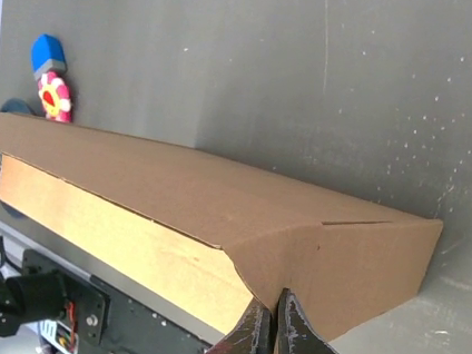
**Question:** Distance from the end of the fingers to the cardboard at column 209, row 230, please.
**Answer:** 3.3 centimeters

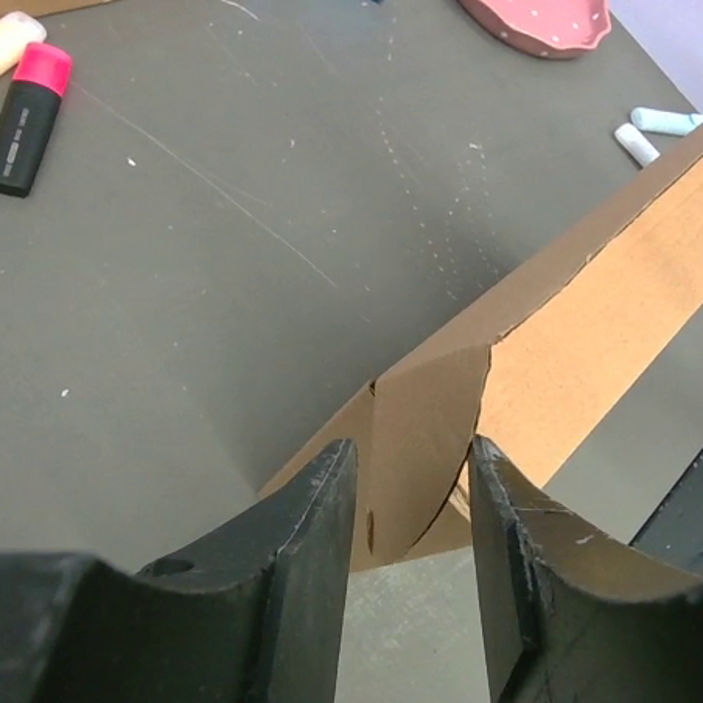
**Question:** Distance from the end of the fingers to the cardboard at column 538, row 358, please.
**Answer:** 7.8 centimeters

